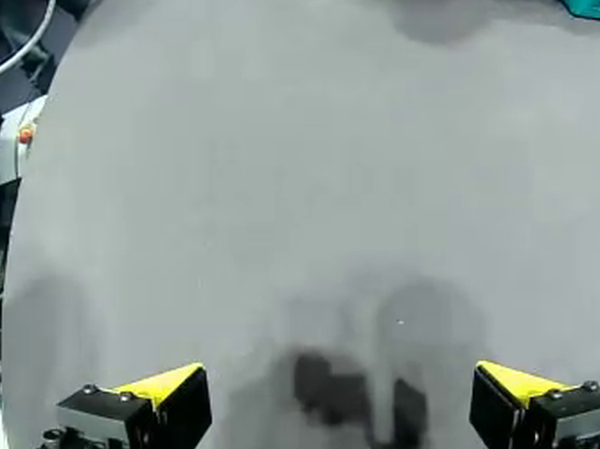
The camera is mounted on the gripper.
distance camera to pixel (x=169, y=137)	31.0 cm
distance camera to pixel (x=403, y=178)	26.5 cm
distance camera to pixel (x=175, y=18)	37.6 cm
